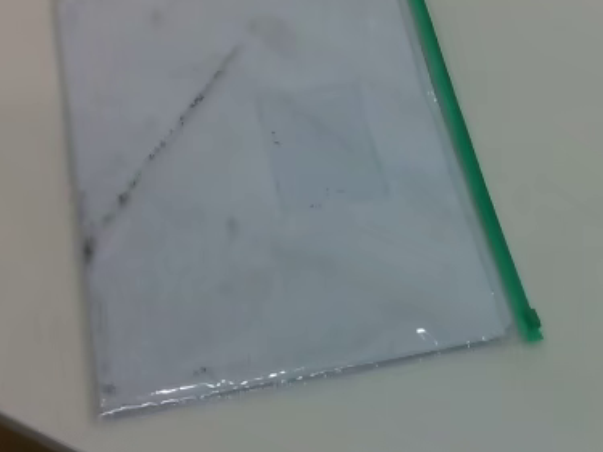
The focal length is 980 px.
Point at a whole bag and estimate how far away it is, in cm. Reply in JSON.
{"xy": [274, 176], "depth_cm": 56.3}
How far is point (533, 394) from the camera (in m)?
0.509
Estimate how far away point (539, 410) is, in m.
0.504
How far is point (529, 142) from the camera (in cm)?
59.5
